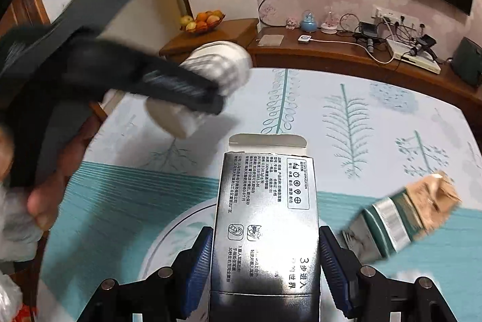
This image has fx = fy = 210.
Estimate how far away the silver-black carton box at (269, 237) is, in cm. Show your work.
Physical size ≈ 6.4 cm
Edge pixels: (213, 236), (318, 238)
Size in the image = √((318 - 213)² + (238 - 236)²) = 105 px
Distance from the camera = focal length × physical size / size in the image = 210 × 6.4 / 105 = 12.8 cm
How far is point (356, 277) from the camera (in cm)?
8.2
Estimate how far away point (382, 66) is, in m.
0.860
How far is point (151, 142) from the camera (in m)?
0.253
